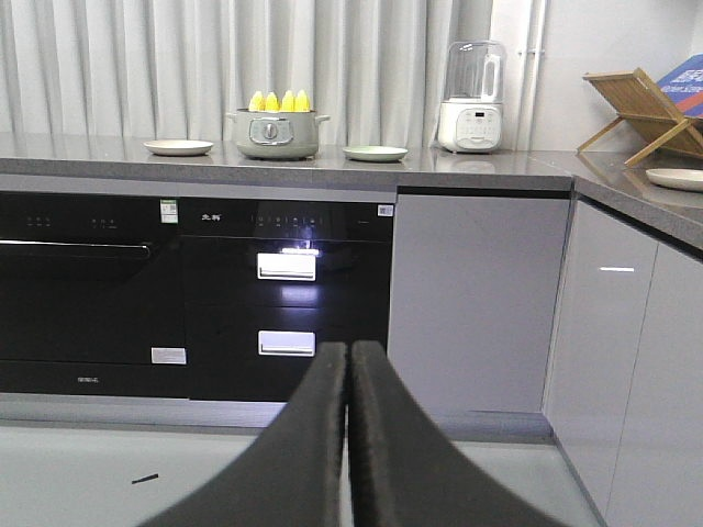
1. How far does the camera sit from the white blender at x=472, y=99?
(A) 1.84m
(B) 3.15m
A
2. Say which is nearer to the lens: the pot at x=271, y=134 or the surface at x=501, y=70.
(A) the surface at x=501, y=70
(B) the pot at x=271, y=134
B
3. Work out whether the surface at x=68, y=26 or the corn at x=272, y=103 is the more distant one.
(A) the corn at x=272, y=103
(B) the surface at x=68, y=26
B
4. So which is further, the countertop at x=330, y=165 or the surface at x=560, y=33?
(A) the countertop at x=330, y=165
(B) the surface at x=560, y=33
B
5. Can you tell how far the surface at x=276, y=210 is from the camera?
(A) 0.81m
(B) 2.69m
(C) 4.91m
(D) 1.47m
D
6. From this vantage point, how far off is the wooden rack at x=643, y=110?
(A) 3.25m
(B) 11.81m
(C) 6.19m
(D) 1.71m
D
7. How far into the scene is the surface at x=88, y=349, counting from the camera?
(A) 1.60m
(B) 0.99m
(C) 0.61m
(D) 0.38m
A
